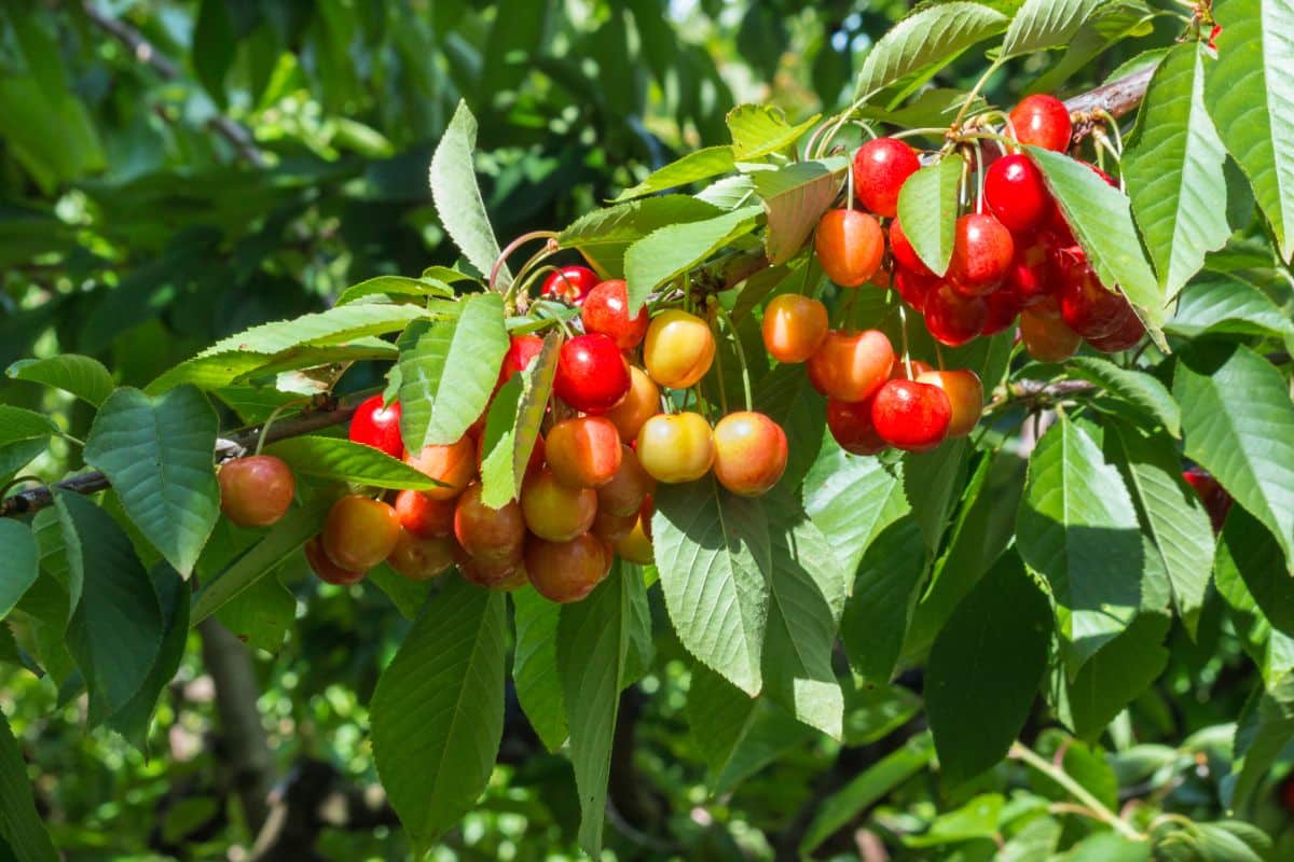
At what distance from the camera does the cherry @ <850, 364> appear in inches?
24 inches.
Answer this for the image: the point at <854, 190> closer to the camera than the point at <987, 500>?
Yep.
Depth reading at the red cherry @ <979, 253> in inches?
23 inches.
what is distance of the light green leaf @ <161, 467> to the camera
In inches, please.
22 inches.
